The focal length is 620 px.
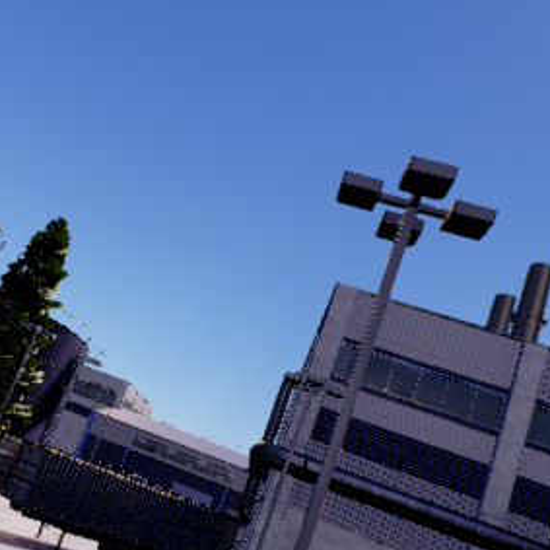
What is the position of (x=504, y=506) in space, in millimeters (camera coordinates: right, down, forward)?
(8866, 9349, 26113)

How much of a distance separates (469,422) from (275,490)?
855cm

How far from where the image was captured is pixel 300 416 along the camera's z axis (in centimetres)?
2691

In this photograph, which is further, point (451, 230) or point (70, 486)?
point (70, 486)

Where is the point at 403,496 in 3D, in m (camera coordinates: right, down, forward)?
(4.83, 8.74, 24.85)

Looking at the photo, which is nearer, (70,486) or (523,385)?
(70,486)

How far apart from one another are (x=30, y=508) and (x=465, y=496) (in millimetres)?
17405

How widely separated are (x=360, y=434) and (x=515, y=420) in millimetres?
6169

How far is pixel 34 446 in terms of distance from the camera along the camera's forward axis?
22.4 metres

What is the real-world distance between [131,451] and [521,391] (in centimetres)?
5439

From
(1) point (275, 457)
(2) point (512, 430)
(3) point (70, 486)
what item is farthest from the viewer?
(2) point (512, 430)

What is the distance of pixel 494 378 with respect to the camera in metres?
28.2

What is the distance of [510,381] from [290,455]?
33.0 ft

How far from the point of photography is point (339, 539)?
25396 millimetres

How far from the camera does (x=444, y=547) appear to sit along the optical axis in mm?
25576

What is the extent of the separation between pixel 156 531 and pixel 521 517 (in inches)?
586

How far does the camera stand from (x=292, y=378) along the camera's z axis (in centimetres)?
2542

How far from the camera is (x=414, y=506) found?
24676mm

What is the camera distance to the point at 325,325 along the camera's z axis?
1121 inches

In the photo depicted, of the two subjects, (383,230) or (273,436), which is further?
(273,436)

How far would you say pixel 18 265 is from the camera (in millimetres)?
39950

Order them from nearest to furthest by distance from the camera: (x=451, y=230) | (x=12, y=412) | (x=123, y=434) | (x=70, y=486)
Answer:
1. (x=451, y=230)
2. (x=70, y=486)
3. (x=12, y=412)
4. (x=123, y=434)

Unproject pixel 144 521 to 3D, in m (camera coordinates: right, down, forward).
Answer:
(-5.68, 10.91, 25.83)
